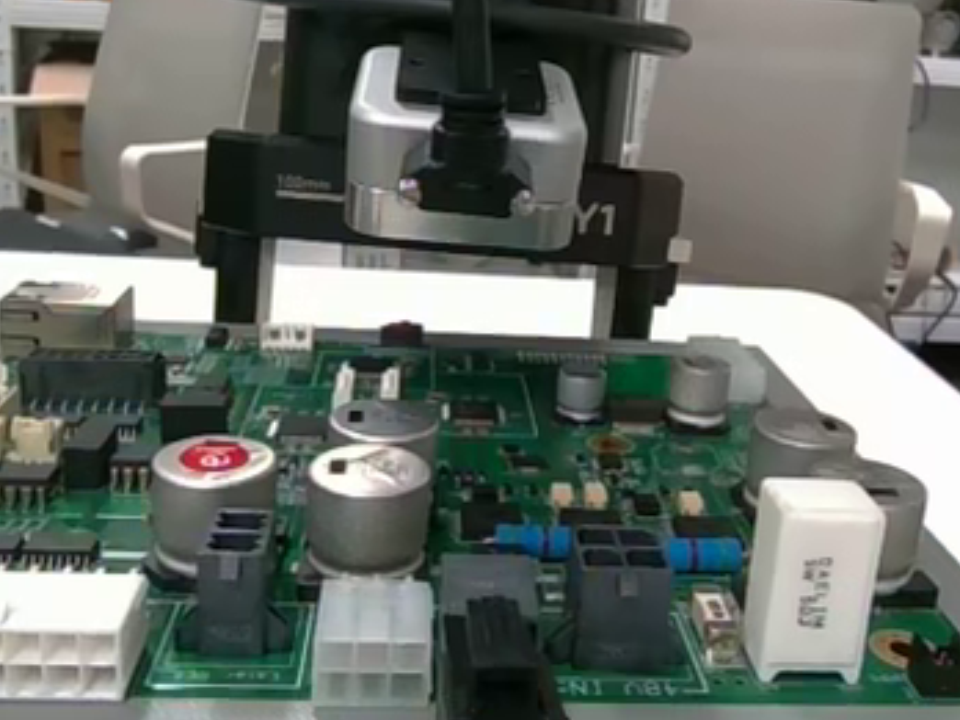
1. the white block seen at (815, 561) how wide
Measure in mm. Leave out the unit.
16
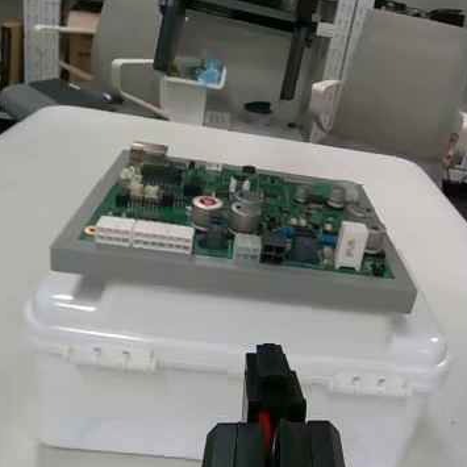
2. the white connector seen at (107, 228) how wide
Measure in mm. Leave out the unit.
18
